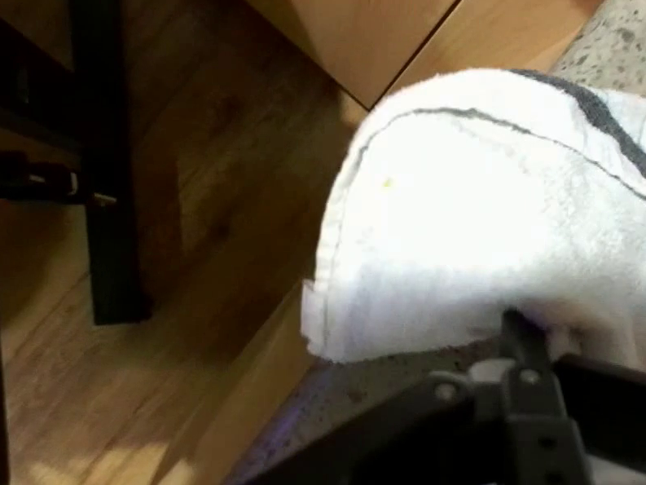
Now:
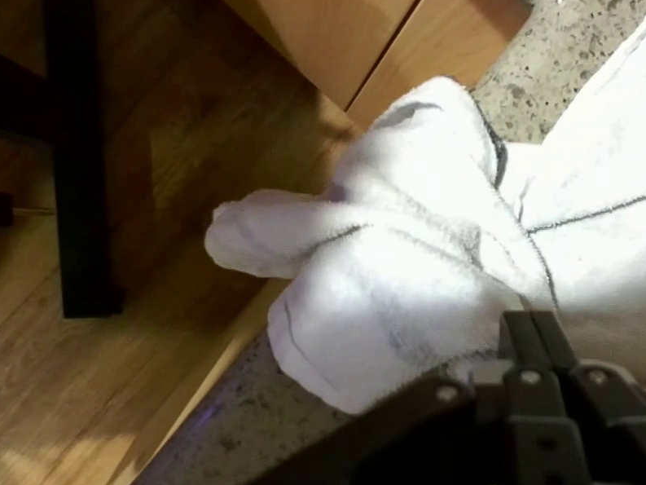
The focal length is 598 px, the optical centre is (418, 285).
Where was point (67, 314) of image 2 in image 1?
[97, 320]
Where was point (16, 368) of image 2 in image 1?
[45, 378]
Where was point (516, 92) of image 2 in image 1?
[627, 36]
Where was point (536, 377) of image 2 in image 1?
on the gripper
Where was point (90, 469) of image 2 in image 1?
[120, 479]
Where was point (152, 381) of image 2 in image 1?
[181, 387]
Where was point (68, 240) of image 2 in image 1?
[98, 245]
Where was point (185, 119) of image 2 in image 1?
[209, 123]
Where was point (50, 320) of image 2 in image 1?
[78, 329]
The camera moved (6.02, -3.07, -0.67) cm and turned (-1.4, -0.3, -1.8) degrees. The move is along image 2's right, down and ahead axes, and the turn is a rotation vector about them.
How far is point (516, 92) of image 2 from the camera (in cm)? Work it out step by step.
Match in image 1: (627, 36)
Lens distortion: small
With the camera's turn undone = (627, 36) rotated by (1.4, 0.3, 1.8) degrees = (641, 25)
Parallax in x = 641 − 516 = 125 px
Pixels from centre = 641 − 418 = 223 px
Depth = (focal length × move right − pixels from centre × move ahead) / parallax = (598 × 6.02 − 223 × (-0.67)) / 125 = (3599.96 − (-149.41)) / 125 = 3749.37 / 125 = 30.0 cm
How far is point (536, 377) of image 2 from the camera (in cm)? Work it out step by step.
Match in image 1: it moves with the camera, so can't triangulate
Depth by eye ≈ 12.7 cm
